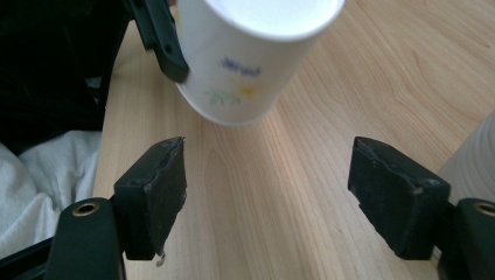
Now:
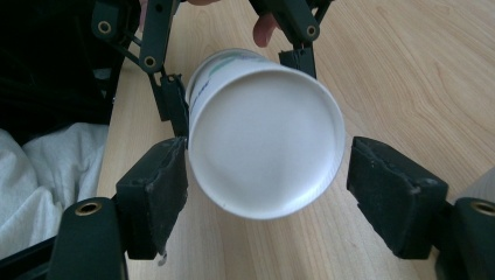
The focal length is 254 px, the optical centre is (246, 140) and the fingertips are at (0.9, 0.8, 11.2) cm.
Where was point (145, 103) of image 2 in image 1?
[136, 107]
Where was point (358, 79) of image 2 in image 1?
[341, 72]
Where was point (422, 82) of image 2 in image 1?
[401, 71]
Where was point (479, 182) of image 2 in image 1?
[451, 161]
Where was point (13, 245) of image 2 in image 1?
[17, 249]
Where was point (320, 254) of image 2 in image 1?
[308, 242]
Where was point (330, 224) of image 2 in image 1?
[317, 212]
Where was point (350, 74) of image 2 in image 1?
[333, 67]
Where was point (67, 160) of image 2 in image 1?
[62, 167]
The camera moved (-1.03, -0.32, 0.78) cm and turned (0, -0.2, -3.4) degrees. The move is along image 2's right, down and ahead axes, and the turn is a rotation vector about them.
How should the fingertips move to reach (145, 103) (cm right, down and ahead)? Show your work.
Same point in image 1: (136, 107)
Lens distortion: small
Without the rotation = (136, 107) rotated by (0, 0.2, 3.4) degrees = (139, 101)
Shift in x = 139 - 145 = -6 px, too small to triangulate
Depth by eye ≈ 29.6 cm
Right of the camera = (x - centre x) * depth / focal length = (145 - 246) * 29.6 / 254 = -11.8 cm
Down from the camera = (y - centre y) * depth / focal length = (103 - 140) * 29.6 / 254 = -4.3 cm
Offset = (right, down, depth) - fingertips = (-11.8, -4.3, 29.6) - (0.9, 0.8, 11.2) = (-12.7, -5.1, 18.4) cm
Would the fingertips close on that exact spot? no
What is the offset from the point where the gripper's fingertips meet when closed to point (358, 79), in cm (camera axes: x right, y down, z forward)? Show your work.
Same point in image 1: (341, 72)
Lens distortion: small, but the shift is too small to rely on once the turn is undone
Depth by eye ≈ 25.5 cm
Right of the camera ≈ 11.4 cm
Down from the camera ≈ -6.1 cm
Offset = (right, down, depth) - fingertips = (11.4, -6.1, 25.5) - (0.9, 0.8, 11.2) = (10.5, -6.9, 14.3) cm
Would the fingertips close on that exact spot? no
